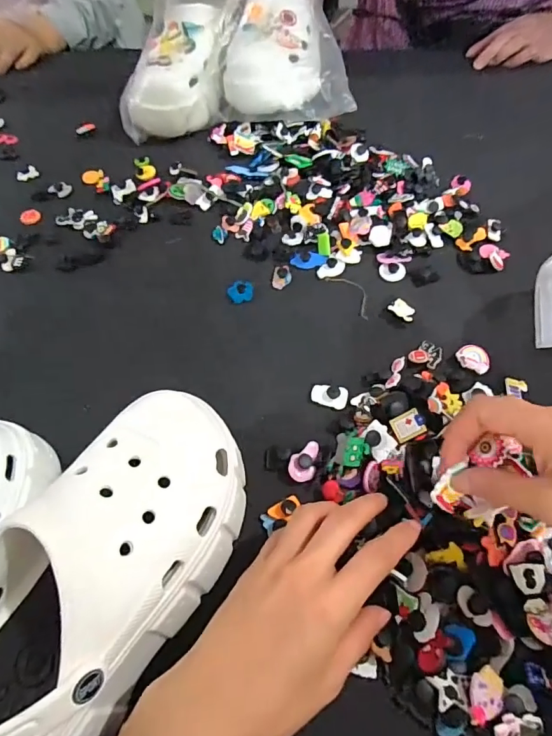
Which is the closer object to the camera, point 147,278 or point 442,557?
point 442,557

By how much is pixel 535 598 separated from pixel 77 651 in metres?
0.26

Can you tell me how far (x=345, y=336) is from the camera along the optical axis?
417 millimetres

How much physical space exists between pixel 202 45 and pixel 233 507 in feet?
1.93

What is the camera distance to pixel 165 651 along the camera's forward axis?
0.28 m

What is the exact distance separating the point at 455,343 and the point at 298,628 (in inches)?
11.00

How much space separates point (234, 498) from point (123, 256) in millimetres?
313

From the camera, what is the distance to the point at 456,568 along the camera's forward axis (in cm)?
29.1

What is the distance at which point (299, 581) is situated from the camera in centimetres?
23.7

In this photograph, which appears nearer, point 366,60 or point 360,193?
point 360,193

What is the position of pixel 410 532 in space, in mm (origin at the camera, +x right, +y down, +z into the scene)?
(85, 103, 280)

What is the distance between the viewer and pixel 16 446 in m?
0.32

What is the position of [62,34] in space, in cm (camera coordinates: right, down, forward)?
(-38.6, -60.5, 80.8)

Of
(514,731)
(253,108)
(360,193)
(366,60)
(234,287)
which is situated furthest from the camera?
(366,60)

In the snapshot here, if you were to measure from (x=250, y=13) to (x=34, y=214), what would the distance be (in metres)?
0.38

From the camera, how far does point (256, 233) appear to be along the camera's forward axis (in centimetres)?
49.6

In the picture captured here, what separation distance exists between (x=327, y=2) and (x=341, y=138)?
216.6cm

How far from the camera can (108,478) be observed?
0.27m

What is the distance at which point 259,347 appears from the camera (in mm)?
421

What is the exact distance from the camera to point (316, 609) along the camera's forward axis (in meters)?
0.23

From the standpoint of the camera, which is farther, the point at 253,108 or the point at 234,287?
the point at 253,108

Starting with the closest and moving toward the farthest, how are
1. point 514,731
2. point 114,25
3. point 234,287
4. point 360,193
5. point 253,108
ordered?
point 514,731
point 234,287
point 360,193
point 253,108
point 114,25

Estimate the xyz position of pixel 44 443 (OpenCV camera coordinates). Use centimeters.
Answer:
(-17.3, 5.6, 34.0)
